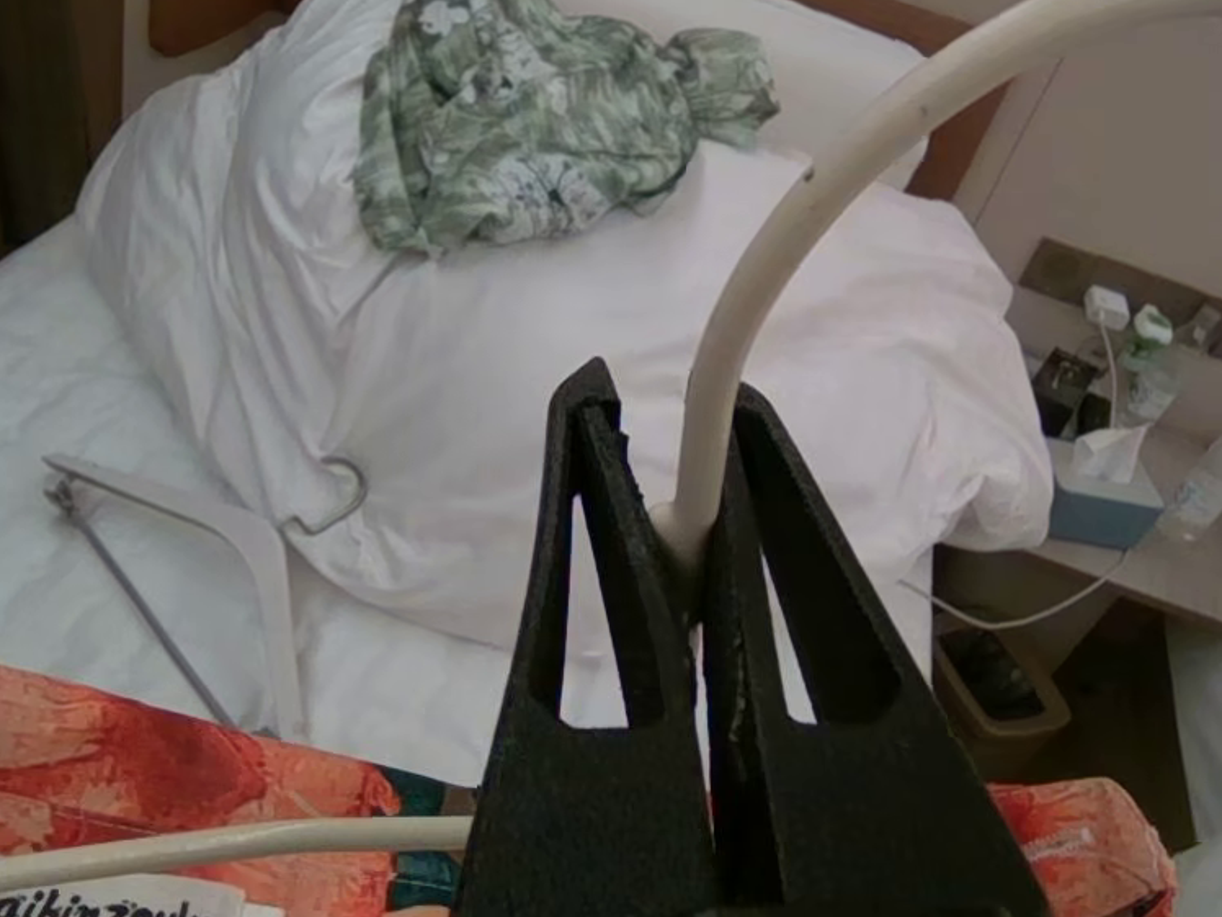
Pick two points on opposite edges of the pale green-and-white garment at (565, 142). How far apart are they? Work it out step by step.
Real span: about 30.6 cm
Opposite edges: (366, 71), (676, 182)
Span in the image = sqrt((676 - 366)^2 + (182 - 71)^2) = 329 px
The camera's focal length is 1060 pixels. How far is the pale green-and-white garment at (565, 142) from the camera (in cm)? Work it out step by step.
Depth = focal length * real span / span in the image = 1060 * 30.6 / 329 = 98.6 cm
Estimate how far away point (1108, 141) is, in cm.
153.1
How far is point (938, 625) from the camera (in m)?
1.573
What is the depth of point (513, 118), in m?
0.969
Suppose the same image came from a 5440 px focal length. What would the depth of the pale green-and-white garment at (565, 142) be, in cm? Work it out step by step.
Depth = focal length * real span / span in the image = 5440 * 30.6 / 329 = 506.0 cm
